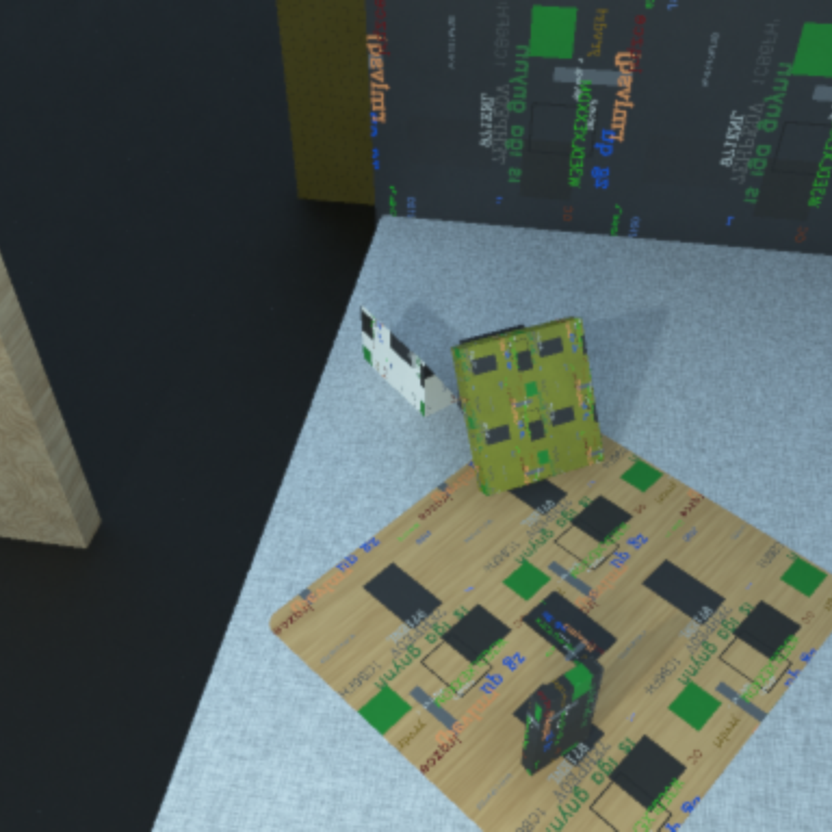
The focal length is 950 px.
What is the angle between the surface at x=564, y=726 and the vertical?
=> about 0 degrees
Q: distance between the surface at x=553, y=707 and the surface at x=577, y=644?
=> about 17.8 cm
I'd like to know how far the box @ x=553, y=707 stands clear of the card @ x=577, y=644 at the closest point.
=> about 6.0 cm
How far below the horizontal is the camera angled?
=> about 44 degrees
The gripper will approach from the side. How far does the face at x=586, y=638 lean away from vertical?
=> about 90 degrees
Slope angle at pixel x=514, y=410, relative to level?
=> about 58 degrees
